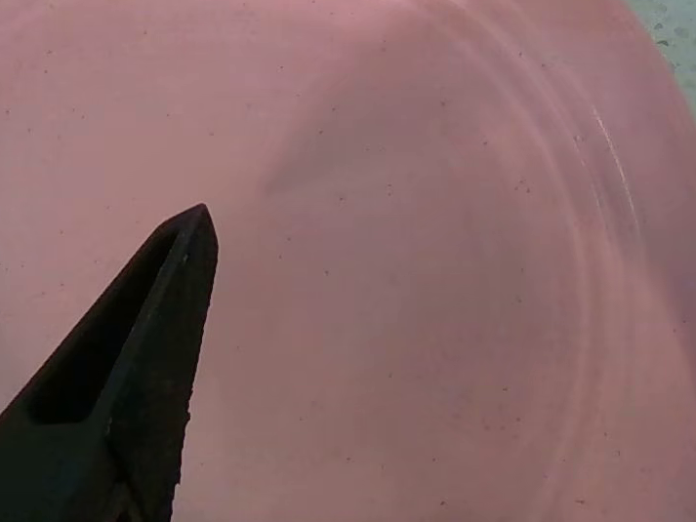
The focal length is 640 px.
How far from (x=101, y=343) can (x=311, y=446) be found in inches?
2.34

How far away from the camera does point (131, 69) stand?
0.532ft

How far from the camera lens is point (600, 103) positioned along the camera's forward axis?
0.416 ft

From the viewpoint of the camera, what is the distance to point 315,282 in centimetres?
14.2

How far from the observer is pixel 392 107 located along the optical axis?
14.8cm

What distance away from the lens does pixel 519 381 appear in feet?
0.42

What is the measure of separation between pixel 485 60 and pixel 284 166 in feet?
0.17

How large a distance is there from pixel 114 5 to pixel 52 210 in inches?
2.08

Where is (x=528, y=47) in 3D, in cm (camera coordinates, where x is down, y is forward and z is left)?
(-4.7, 13.7, -4.0)

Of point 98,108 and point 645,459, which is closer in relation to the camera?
point 645,459

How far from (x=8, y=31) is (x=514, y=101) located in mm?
126

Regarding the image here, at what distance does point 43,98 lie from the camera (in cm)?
16.6

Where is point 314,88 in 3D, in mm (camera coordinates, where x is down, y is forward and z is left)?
(-41, 152, 8)

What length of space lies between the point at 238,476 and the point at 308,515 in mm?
17

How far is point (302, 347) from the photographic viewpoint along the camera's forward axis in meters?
0.14

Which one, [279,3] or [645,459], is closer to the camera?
[645,459]

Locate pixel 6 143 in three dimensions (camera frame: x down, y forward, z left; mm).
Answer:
(-29, 166, 83)

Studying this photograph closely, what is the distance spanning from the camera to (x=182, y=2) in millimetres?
160

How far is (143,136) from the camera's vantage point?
0.16 meters

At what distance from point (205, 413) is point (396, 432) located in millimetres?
41
